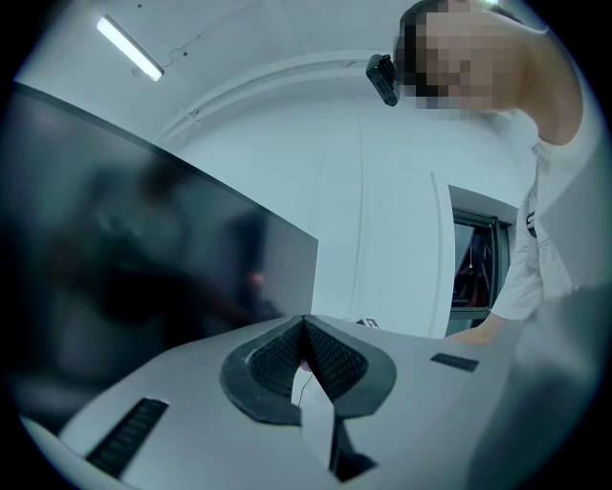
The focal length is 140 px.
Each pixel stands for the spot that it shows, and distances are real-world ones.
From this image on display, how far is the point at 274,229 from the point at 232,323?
0.148m

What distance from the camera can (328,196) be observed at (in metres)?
0.961

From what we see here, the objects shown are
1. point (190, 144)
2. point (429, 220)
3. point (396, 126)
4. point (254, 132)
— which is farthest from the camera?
point (190, 144)

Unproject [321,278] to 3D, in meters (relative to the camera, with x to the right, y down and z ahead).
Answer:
(0.106, 0.209, 0.883)

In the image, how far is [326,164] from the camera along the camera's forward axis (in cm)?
100.9

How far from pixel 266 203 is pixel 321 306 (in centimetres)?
85.3

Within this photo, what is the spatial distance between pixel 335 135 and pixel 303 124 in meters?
0.368

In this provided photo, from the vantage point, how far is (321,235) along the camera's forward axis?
0.929 metres

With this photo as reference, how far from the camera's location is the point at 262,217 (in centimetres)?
20.0

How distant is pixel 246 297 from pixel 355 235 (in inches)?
31.73

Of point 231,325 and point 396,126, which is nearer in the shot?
point 231,325

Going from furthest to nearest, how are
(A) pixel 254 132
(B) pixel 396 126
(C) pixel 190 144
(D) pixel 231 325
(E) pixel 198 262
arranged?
(C) pixel 190 144
(A) pixel 254 132
(B) pixel 396 126
(D) pixel 231 325
(E) pixel 198 262

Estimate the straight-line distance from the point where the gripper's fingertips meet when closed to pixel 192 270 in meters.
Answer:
0.117

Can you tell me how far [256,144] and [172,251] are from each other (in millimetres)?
1603

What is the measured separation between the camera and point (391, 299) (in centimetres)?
74.6

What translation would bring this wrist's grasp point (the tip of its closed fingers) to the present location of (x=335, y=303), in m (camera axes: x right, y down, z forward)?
(0.178, 0.309, 0.725)

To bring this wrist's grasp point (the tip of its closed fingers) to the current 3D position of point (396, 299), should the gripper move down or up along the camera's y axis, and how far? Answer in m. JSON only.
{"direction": "down", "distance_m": 0.267}

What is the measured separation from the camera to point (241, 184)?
1207 millimetres

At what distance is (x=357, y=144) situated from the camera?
97.1 cm

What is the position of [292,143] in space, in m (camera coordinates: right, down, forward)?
(-0.112, -0.913, 1.140)

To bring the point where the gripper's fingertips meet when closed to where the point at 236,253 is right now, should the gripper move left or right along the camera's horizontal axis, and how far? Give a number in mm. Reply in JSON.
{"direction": "left", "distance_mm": 89}

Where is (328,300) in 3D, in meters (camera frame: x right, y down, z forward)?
(0.146, 0.342, 0.850)

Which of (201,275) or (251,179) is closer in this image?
(201,275)

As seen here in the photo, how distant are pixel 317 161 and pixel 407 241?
862mm

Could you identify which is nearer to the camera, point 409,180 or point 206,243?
point 206,243

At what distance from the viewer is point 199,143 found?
1667 millimetres

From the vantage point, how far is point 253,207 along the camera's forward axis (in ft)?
0.598
